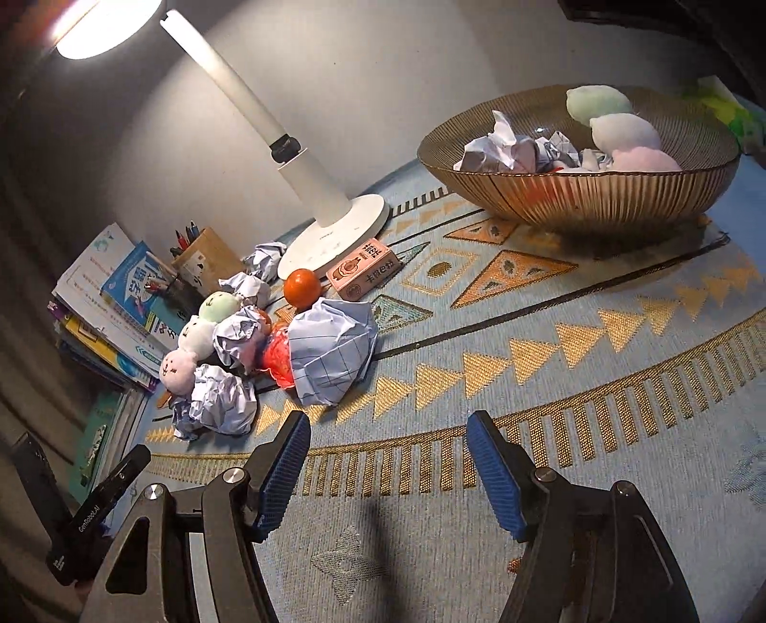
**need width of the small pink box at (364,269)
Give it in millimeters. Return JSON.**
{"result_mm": 57}

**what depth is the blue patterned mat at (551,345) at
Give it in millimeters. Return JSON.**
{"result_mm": 134}

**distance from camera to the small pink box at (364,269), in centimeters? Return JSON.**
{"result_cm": 23.3}

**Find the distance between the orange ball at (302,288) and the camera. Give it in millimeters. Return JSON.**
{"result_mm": 264}

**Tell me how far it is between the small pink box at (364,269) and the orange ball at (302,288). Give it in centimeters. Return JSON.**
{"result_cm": 6.9}

